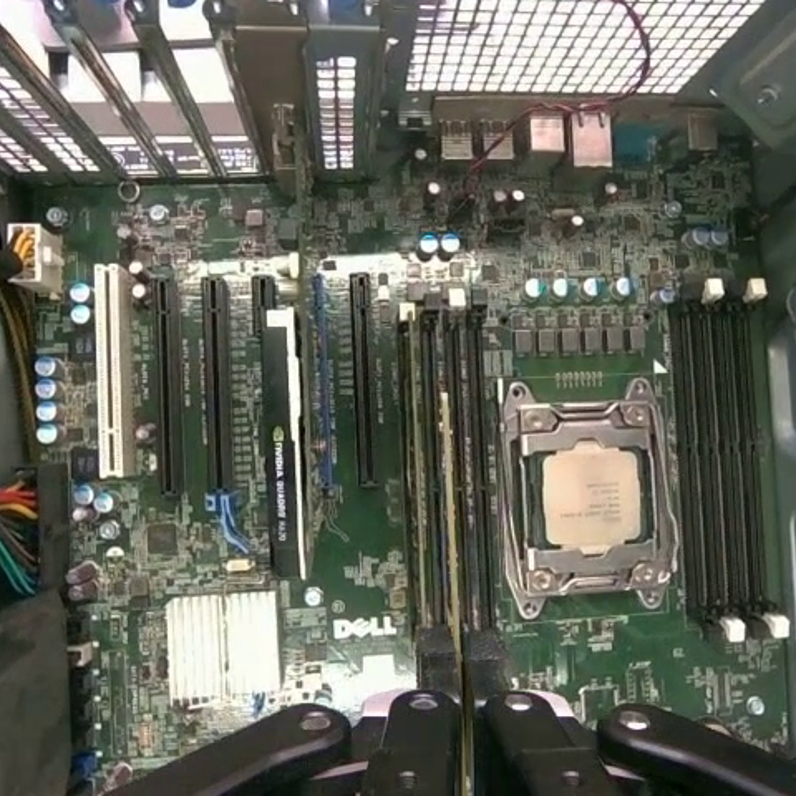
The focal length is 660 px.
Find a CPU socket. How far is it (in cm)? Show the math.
Pixel: (582, 490)
Opposite edges: (578, 403), (594, 593)
Size in the image = sqrt((594 - 578)**2 + (593 - 403)**2) = 191 px
True size ~ 8.3 cm
Depth = focal length * true size / size in the image = 660 * 8.3 / 191 = 28.7 cm
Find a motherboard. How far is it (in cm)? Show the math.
Pixel: (355, 418)
Opposite edges: (75, 484), (768, 434)
Size in the image = sqrt((768 - 75)**2 + (484 - 434)**2) = 695 px
True size ~ 30.4 cm
Depth = focal length * true size / size in the image = 660 * 30.4 / 695 = 28.9 cm
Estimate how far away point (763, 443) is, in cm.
30.1
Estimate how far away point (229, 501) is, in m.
0.263
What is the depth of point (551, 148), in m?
0.269
